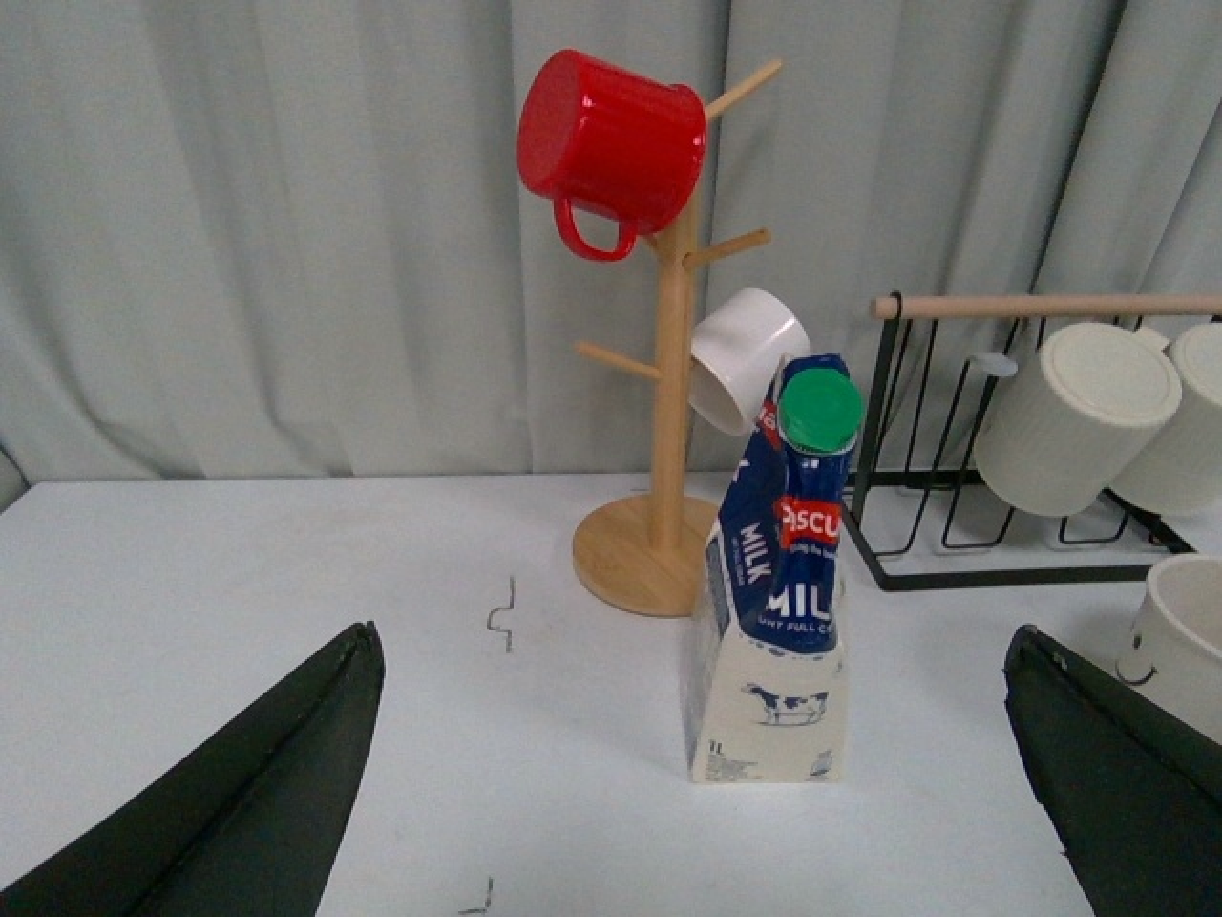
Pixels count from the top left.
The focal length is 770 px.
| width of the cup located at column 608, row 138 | 8.9 cm |
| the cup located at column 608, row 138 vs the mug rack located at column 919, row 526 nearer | The cup |
